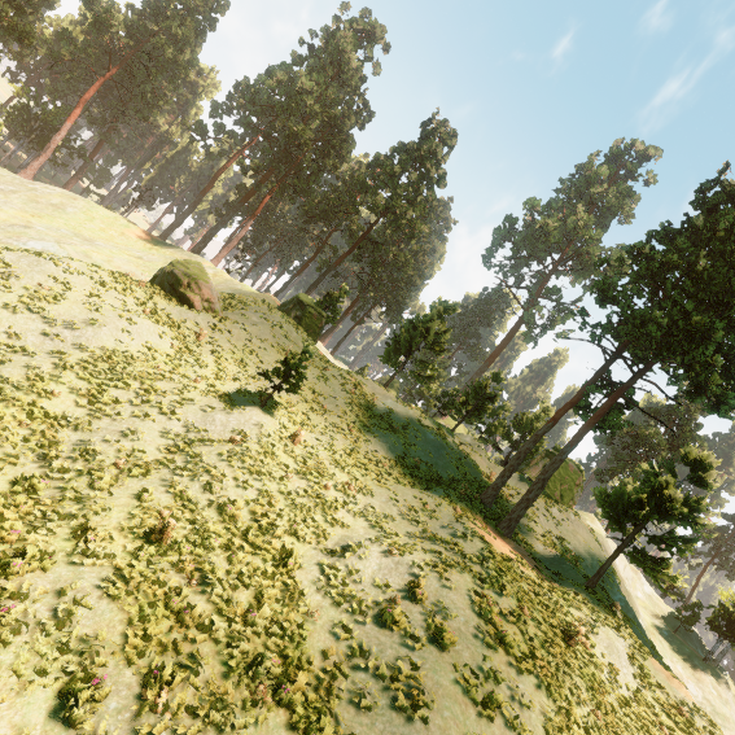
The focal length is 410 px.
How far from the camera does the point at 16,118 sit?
181ft

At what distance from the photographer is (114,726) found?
22.3 ft

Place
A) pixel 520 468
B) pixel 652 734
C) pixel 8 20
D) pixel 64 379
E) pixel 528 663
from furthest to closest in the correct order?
pixel 8 20 > pixel 520 468 > pixel 64 379 > pixel 652 734 > pixel 528 663

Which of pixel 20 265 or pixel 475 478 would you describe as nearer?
pixel 20 265

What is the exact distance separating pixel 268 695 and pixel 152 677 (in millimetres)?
2265

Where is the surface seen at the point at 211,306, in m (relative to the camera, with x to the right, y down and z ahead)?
(-10.08, -3.91, 27.62)

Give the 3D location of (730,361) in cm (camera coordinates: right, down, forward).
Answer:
(1878, -31, 2071)

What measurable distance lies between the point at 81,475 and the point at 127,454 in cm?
162

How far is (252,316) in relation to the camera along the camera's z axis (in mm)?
30965

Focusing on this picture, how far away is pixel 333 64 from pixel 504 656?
2729 inches

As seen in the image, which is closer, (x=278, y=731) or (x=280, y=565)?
(x=278, y=731)

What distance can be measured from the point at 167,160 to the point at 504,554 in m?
89.9

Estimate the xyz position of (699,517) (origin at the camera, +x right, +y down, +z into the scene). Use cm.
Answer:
(1491, 677, 1781)

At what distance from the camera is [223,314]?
96.6ft

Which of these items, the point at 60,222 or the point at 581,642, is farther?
the point at 60,222

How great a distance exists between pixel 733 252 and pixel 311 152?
161 ft

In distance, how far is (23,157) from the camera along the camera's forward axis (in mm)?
80908

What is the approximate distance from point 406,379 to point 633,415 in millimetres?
47100

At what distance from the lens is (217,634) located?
350 inches

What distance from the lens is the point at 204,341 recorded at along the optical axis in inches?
965

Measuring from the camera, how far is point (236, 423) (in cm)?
1800

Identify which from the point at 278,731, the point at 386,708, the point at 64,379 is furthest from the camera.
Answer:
the point at 64,379

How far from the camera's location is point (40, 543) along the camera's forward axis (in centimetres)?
957
